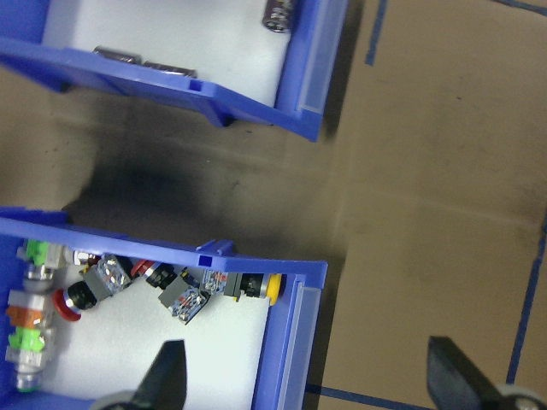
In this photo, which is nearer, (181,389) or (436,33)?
(181,389)

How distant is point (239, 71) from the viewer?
1.322 ft

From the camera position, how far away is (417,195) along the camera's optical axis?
43.8cm

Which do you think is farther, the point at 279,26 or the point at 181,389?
the point at 279,26

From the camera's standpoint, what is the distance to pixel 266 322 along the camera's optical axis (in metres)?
0.402

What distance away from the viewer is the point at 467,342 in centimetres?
43.8

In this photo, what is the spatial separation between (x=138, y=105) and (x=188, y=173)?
0.295ft

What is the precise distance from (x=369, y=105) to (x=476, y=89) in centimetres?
11.5

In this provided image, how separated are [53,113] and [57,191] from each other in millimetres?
83

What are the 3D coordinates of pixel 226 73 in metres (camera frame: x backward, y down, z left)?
(-0.403, -0.133, 0.051)

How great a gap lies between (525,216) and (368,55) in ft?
0.811

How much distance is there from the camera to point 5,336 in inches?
14.63

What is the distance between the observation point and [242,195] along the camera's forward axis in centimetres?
42.7

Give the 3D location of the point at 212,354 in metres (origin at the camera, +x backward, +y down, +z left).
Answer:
(-0.412, 0.156, 0.067)

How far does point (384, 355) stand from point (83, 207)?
36.3 centimetres

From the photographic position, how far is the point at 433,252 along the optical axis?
43.9cm

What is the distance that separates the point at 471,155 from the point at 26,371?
1.673ft

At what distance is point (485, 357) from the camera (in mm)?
440

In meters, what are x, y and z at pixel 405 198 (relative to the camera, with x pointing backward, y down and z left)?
(-0.438, -0.006, -0.142)

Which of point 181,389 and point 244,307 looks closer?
point 181,389

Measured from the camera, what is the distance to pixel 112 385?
1.331ft
